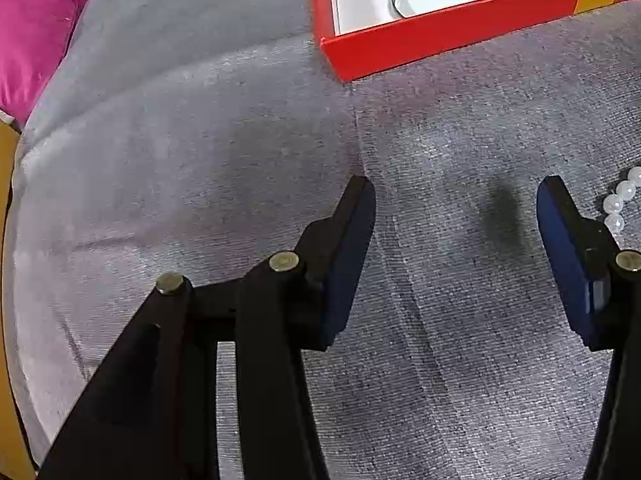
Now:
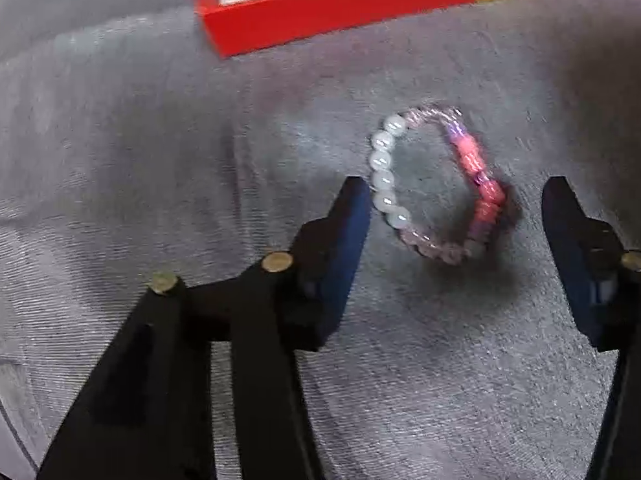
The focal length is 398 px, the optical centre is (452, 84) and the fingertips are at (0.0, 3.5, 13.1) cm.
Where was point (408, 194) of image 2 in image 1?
[527, 194]
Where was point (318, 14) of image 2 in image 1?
[430, 37]
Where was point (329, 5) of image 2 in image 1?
[439, 28]
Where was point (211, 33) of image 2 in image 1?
[330, 60]
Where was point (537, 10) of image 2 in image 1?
[630, 16]
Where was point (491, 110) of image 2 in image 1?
[597, 113]
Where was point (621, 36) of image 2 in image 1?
out of view
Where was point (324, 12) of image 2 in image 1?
[435, 35]
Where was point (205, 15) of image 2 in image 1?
[324, 44]
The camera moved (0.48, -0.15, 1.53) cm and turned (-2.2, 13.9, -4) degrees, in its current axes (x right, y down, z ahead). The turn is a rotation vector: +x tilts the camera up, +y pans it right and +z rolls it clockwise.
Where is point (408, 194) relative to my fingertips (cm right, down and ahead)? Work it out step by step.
Match in image 1: (527, 194)
Lens distortion: small
With the camera's turn undone = (527, 194) rotated by (2.2, -13.9, 4) degrees = (422, 178)
Parallax in y = 178 - 194 = -16 px
Pixels from centre = 178 - 84 = 94 px
Depth = (focal length · move down - pixels from centre · move ahead) / parallax = (398 · (-0.15) - 94 · 1.53) / (-16) = (-59.7 - 143.82) / (-16) = -203.52 / (-16) = 12.7 cm
Right of the camera = (x - centre x) · depth / focal length = (408 - 452) · 12.7 / 398 = -1.4 cm
Down from the camera = (y - centre y) · depth / focal length = (194 - 84) · 12.7 / 398 = 3.5 cm
Offset = (right, down, depth) - fingertips = (-1.4, 3.5, 12.7) - (0.0, 3.5, 13.1) = (-1.4, 0.0, -0.4) cm
If I closed now, would that point be between the fingertips? yes
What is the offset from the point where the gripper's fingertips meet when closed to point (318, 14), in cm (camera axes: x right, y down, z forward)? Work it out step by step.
Match in image 1: (430, 37)
Lens distortion: too large to triangulate
Depth ≈ 16.2 cm
Right of the camera ≈ -5.7 cm
Down from the camera ≈ -3.0 cm
Offset = (right, down, depth) - fingertips = (-5.7, -3.0, 16.2) - (0.0, 3.5, 13.1) = (-5.7, -6.5, 3.1) cm
If I closed now, would that point be between the fingertips? no
